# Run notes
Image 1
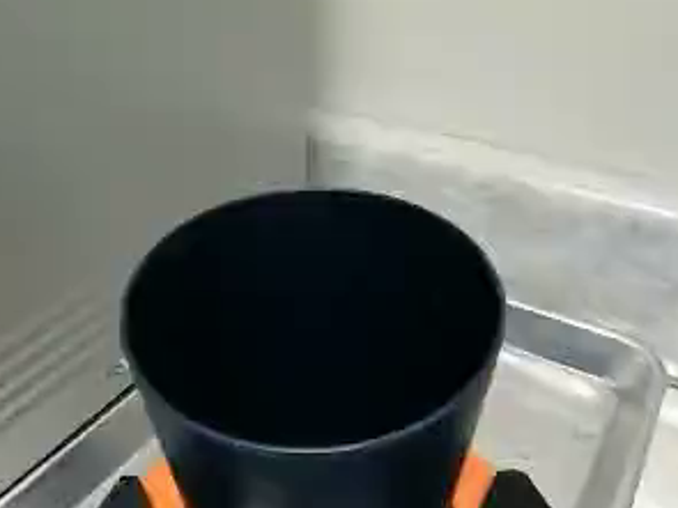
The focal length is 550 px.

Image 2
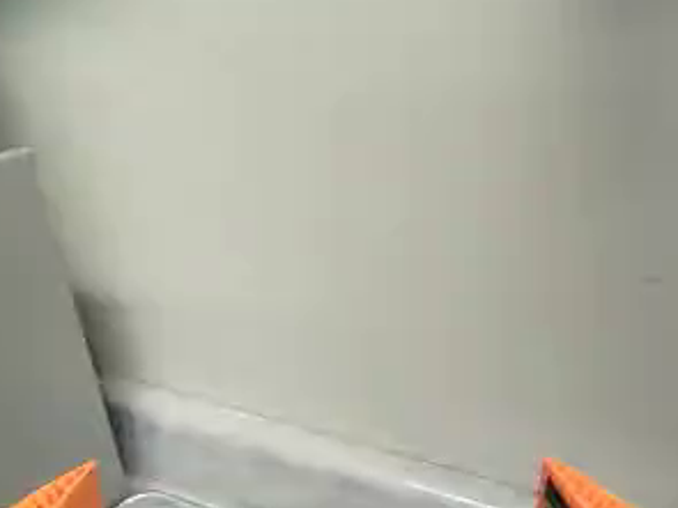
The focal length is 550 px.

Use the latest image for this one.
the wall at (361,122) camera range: 13.2 in
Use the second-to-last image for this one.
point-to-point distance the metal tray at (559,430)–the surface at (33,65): 11.4 in
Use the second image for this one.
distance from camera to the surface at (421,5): 12.0 in
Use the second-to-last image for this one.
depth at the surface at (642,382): 11.6 in
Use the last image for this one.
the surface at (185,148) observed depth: 15.2 in
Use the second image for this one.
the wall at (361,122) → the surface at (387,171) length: 1.2 in
